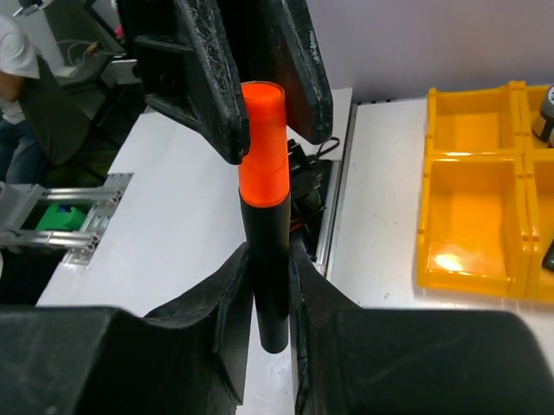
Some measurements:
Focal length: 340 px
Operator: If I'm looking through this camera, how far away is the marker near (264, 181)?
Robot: 0.10 m
